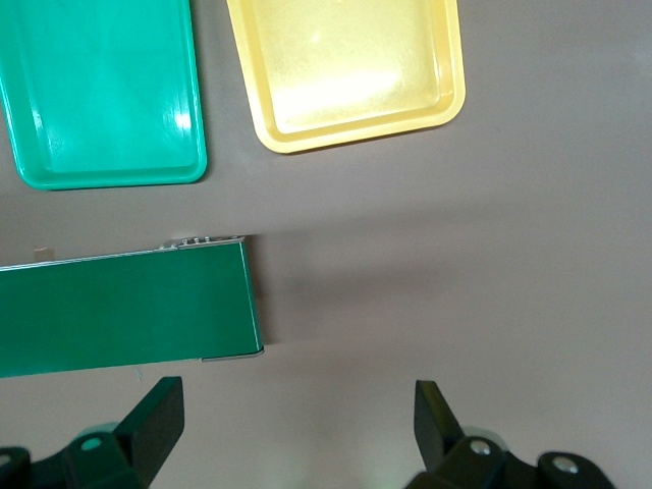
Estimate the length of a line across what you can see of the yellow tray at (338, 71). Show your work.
Actual size ~ 26.5 cm
Edges: (245, 77), (461, 58)
Size in pixels = sqrt((461 - 245)**2 + (77 - 58)**2) = 217 px
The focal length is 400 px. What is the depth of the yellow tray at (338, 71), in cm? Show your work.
Distance from the camera = focal length * actual size / size in pixels = 400 * 26.5 / 217 = 48.8 cm
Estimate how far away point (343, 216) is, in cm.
54.4
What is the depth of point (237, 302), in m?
0.51
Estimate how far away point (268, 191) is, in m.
0.54
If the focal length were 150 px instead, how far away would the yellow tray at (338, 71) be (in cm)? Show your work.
Distance from the camera = focal length * actual size / size in pixels = 150 * 26.5 / 217 = 18.3 cm
